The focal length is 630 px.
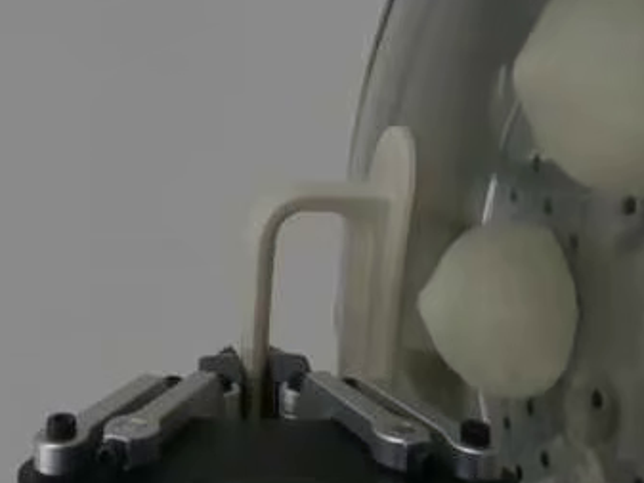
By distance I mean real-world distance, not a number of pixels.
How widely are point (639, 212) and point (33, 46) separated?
397 mm

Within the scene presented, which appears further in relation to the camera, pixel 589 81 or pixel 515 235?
pixel 515 235

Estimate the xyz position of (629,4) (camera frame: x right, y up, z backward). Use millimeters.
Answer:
(86, 67, -188)

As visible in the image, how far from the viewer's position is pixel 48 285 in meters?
0.463

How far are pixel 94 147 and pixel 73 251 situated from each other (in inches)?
3.20

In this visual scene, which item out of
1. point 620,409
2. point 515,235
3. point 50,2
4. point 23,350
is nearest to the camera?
point 620,409

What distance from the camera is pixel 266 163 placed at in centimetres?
48.2

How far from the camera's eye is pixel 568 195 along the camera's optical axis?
275 mm

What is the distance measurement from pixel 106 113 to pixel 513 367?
1.097 ft

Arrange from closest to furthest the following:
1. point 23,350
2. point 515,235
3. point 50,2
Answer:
point 515,235, point 50,2, point 23,350

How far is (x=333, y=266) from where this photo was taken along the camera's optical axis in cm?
50.6

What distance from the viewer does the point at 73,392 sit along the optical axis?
1.581 feet

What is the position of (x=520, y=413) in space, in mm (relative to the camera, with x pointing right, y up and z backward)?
(89, -78, -308)

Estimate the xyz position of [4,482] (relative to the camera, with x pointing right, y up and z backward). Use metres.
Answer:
(-0.255, -0.194, -0.483)

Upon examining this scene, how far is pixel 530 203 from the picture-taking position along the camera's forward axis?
0.986 ft

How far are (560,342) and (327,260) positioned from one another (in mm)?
263

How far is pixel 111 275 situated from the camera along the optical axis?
1.551ft

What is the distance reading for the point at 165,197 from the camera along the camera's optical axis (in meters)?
0.471

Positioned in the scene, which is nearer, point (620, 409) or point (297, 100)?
point (620, 409)

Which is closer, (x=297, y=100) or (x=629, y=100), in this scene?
(x=629, y=100)

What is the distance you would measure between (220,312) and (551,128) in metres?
0.333

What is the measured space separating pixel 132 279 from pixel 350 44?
246 mm

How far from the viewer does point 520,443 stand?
0.306 m
